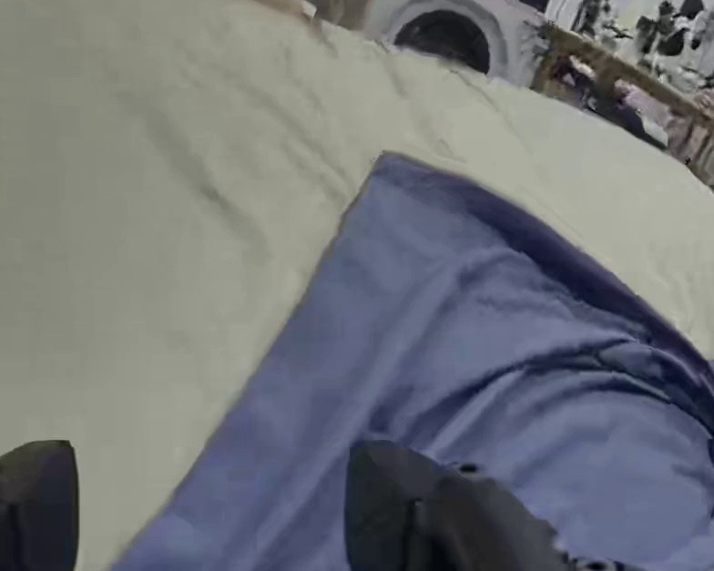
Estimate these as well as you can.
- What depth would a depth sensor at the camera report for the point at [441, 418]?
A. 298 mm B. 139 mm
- A
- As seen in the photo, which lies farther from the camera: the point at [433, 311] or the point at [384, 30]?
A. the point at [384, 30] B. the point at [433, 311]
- A
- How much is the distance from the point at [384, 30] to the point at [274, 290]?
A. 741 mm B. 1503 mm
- B
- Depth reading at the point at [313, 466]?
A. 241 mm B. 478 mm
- A
